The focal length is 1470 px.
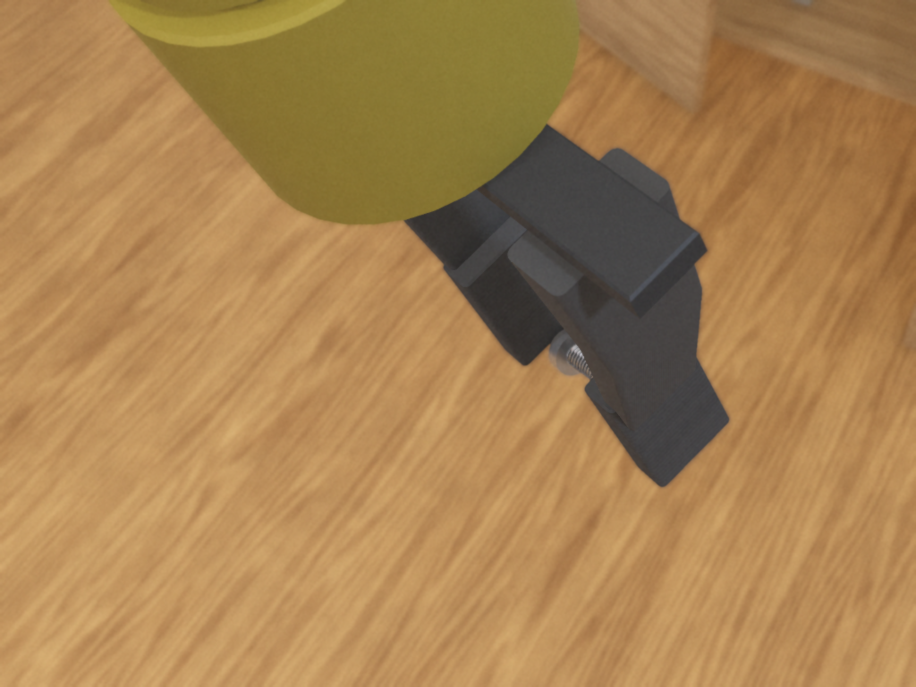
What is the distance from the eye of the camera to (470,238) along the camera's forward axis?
32.2 cm

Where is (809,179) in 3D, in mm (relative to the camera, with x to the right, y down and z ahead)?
(431, -201, 1803)

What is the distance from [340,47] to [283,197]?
4.6 centimetres

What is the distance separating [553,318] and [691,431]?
48mm

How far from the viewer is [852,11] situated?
2020mm

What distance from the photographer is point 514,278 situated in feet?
1.079

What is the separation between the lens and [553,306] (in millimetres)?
234

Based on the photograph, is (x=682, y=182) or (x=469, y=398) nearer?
(x=469, y=398)

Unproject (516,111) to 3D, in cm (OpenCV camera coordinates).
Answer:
(0.9, -3.5, 22.3)

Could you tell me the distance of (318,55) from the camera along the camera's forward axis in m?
0.198

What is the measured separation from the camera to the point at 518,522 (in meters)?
1.446

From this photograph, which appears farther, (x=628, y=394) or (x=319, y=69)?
(x=628, y=394)

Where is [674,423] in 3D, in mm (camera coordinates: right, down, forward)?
(45, 17, 309)

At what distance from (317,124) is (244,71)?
14 mm

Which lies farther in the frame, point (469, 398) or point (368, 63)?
point (469, 398)

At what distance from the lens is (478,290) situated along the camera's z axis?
12.72 inches

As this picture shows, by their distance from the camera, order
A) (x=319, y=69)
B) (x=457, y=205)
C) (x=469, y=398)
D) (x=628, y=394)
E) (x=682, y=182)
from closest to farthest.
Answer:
(x=319, y=69), (x=628, y=394), (x=457, y=205), (x=469, y=398), (x=682, y=182)

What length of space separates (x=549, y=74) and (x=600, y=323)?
40 mm

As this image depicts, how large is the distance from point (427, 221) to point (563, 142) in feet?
0.297

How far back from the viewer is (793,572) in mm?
1405

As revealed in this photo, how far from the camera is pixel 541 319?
34.4 cm

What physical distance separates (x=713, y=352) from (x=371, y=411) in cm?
37.8

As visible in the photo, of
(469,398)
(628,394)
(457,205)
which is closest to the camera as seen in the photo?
(628,394)
